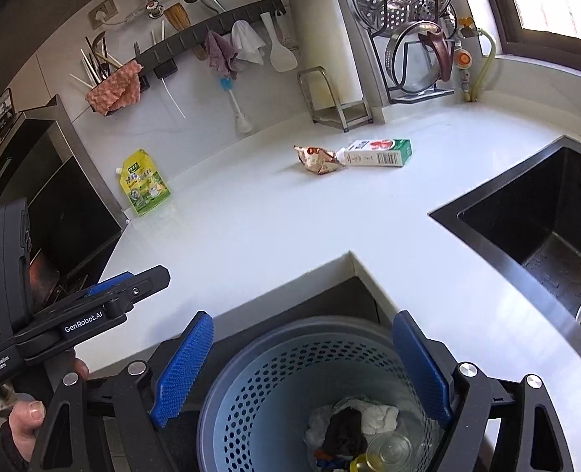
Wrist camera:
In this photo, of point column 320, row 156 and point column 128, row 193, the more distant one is point column 128, row 193.
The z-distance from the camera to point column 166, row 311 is 11.4 inches.
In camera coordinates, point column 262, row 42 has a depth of 21.2 inches.
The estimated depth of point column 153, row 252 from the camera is 17.7 inches.
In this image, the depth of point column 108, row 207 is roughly 25.1 inches.
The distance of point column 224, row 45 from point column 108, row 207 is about 22.0 inches.
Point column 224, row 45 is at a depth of 20.1 inches.
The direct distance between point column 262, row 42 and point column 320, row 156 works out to 16.8 inches.
